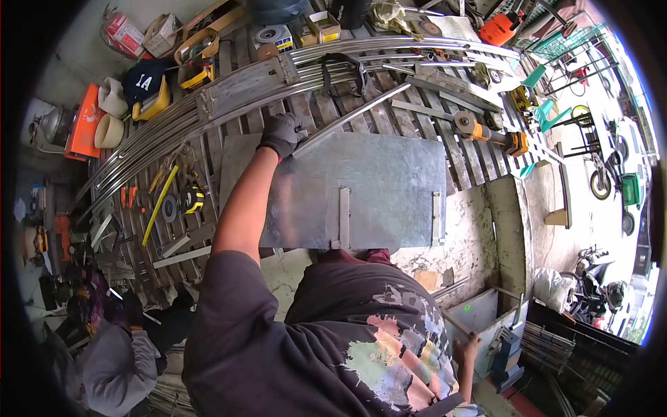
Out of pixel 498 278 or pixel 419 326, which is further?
pixel 498 278

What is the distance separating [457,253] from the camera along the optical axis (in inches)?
61.25

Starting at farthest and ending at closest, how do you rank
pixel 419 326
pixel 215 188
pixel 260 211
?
pixel 215 188 → pixel 260 211 → pixel 419 326

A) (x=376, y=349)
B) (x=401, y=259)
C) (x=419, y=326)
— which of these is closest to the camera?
(x=376, y=349)

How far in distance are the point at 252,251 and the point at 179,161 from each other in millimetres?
499

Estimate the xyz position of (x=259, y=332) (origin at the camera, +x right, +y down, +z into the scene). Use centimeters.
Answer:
(-8.6, 13.0, 19.6)

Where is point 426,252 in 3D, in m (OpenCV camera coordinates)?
(0.674, 0.297, 1.529)

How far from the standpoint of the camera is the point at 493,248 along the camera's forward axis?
5.221 ft

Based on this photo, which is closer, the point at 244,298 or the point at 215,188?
the point at 244,298

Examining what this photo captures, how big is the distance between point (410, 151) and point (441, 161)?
11.7cm

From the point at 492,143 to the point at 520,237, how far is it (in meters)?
1.16

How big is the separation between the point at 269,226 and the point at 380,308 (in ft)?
1.33

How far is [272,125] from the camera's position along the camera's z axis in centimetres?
50.7

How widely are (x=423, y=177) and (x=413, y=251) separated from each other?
1.01 metres

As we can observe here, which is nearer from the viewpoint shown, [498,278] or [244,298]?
[244,298]

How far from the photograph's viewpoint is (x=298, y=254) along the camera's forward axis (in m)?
1.44

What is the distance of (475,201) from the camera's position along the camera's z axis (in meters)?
1.56

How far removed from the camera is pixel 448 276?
5.087 ft

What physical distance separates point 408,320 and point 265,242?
45.1 centimetres

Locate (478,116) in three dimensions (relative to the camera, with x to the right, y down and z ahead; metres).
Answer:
(0.547, -0.381, 0.645)

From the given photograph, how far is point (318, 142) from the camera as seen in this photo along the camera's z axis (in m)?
0.61

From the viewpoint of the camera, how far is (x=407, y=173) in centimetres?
62.7

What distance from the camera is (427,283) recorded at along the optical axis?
1548mm
